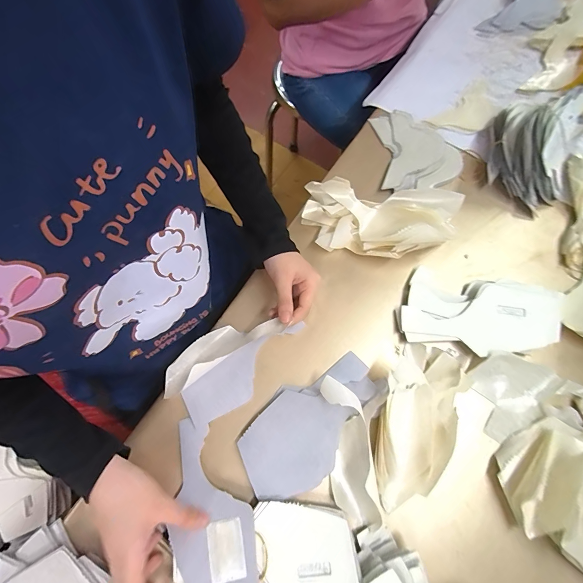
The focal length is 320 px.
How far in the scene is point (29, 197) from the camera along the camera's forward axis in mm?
191

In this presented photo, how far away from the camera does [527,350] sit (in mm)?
406

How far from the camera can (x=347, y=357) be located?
1.389 feet

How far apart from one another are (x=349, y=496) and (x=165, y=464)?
214 millimetres

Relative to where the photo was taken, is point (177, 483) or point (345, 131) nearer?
point (177, 483)

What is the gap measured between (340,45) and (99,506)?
83.5 cm

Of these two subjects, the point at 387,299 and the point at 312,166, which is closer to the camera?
the point at 387,299

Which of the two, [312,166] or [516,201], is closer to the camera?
[516,201]

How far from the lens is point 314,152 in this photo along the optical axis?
121.4cm

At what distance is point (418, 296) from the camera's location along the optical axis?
43.7cm

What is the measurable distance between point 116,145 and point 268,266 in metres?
0.228

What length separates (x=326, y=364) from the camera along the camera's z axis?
1.384 feet

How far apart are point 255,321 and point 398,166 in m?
0.327

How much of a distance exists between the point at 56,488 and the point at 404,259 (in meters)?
0.760

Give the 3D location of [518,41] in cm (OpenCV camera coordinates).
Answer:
(39.9, -44.0, 56.4)

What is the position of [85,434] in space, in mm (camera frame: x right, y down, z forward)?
(-213, 148, 331)

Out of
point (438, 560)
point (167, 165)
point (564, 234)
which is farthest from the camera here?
point (564, 234)

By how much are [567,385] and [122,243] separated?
51.4cm

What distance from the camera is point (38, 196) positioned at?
0.635 feet

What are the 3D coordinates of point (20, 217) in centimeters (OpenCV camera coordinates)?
(-16.1, -4.4, 19.1)

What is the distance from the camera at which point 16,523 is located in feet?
1.881

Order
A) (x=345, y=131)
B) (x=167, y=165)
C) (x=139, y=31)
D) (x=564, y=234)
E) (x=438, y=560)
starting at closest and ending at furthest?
(x=139, y=31)
(x=167, y=165)
(x=438, y=560)
(x=564, y=234)
(x=345, y=131)

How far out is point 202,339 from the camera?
417mm
